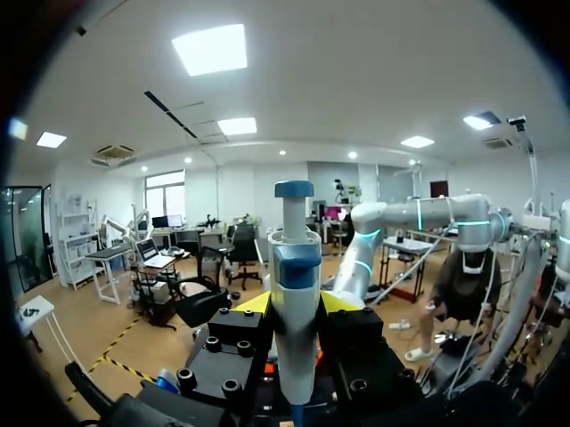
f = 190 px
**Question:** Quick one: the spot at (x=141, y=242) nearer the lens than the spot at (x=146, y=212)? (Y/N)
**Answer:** Y.

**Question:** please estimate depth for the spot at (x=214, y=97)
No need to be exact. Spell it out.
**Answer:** One hundred seventy-six centimetres.

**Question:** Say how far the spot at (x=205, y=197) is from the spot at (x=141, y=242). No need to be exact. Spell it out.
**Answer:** Three hundred thirty-two centimetres.

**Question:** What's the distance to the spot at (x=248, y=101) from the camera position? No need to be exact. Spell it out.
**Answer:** Two hundred two centimetres.

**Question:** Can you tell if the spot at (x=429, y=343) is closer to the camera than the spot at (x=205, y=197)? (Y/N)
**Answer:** Y.

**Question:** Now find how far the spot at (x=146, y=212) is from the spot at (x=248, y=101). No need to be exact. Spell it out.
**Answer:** Two hundred forty-six centimetres.

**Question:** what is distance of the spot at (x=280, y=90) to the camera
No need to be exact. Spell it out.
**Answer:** One hundred eighty-three centimetres.

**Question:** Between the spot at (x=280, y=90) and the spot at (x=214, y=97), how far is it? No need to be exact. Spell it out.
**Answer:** Eighty centimetres.

